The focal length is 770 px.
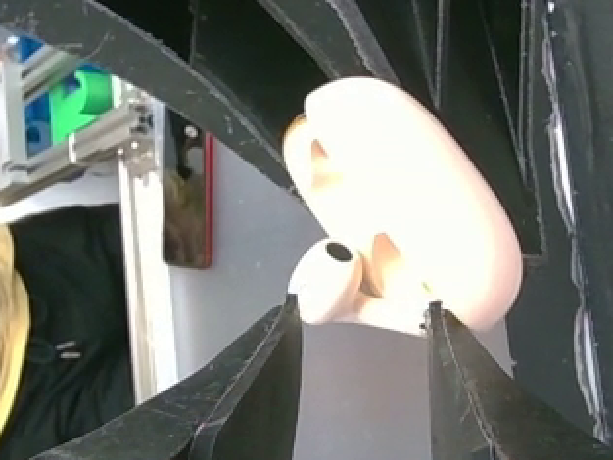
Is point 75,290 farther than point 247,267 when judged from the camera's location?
Yes

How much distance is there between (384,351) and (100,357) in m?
0.60

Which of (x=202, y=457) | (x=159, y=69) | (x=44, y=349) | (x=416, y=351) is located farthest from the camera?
(x=44, y=349)

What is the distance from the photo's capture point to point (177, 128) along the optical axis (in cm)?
72.4

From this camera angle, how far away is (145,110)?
0.78 metres

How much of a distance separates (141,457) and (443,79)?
10.0 centimetres

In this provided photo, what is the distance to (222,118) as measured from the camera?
6.90 inches

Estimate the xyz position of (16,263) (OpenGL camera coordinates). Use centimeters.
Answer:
(-38.1, -4.4, -106.2)

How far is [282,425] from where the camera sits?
0.437 ft

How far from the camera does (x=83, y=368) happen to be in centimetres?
102.8

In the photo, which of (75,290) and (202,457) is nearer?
(202,457)

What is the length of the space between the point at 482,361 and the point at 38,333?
0.99 m

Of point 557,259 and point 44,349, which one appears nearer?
point 557,259

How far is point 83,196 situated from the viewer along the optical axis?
1138 mm

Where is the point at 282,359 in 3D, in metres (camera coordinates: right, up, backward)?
(-0.004, -0.022, -0.131)

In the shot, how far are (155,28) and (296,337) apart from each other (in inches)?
2.92

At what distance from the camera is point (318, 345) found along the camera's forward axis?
58.8 centimetres

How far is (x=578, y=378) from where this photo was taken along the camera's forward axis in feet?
1.34

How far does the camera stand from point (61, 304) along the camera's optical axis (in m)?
1.04

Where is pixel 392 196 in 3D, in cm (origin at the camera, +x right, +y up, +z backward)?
(1.6, 0.6, -13.7)

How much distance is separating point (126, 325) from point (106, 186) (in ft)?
0.68

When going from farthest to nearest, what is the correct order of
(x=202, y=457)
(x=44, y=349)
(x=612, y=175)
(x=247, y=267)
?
(x=44, y=349), (x=247, y=267), (x=612, y=175), (x=202, y=457)

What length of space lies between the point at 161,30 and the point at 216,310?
0.54 metres
